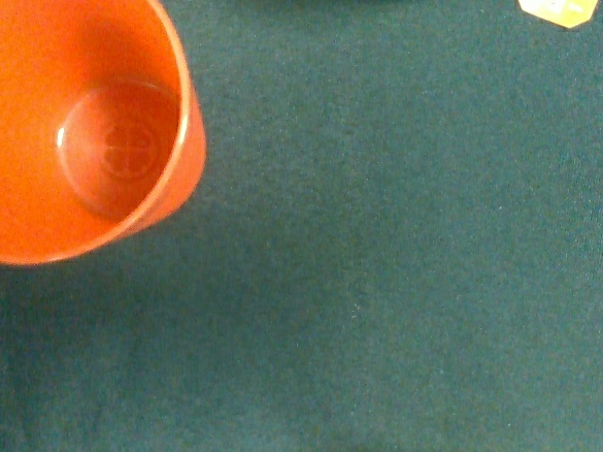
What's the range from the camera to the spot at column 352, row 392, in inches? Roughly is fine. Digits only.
9
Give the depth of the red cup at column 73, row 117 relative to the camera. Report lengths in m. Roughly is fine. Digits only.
0.23
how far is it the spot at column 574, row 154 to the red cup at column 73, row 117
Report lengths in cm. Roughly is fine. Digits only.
18
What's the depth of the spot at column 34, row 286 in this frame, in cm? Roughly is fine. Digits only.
23
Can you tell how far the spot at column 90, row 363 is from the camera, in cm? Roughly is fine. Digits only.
23
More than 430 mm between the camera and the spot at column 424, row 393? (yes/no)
No
